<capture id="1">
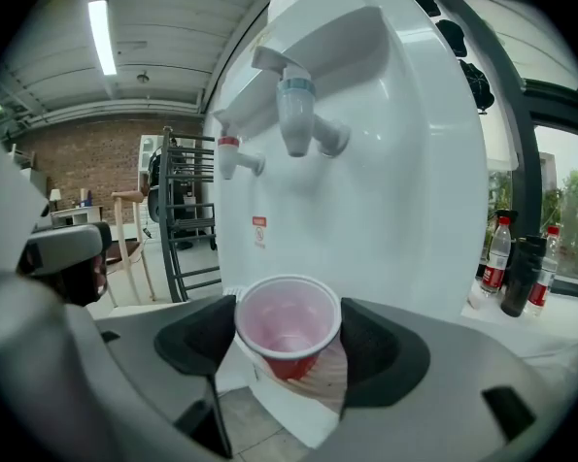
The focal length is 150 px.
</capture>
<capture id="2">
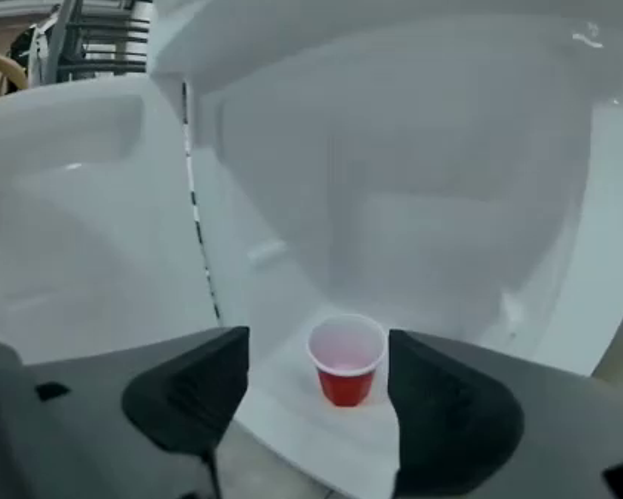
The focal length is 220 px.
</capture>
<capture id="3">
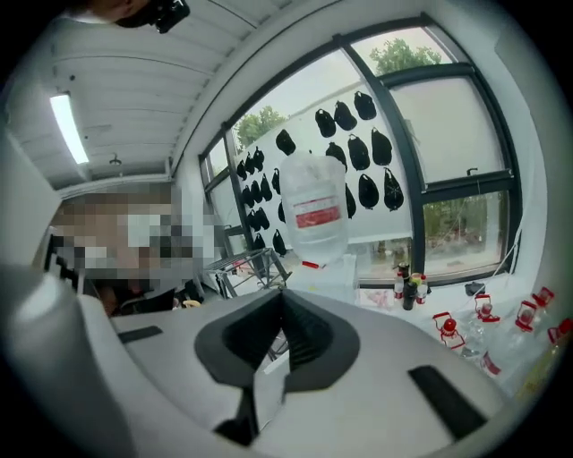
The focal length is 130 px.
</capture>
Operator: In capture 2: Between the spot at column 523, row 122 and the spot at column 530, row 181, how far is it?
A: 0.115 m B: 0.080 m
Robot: B
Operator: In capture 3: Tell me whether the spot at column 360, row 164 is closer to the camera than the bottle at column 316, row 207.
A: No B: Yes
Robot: A
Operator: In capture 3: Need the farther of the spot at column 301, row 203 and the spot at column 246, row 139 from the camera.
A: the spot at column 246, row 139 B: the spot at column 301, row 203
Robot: A
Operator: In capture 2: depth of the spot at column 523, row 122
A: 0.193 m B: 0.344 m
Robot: A
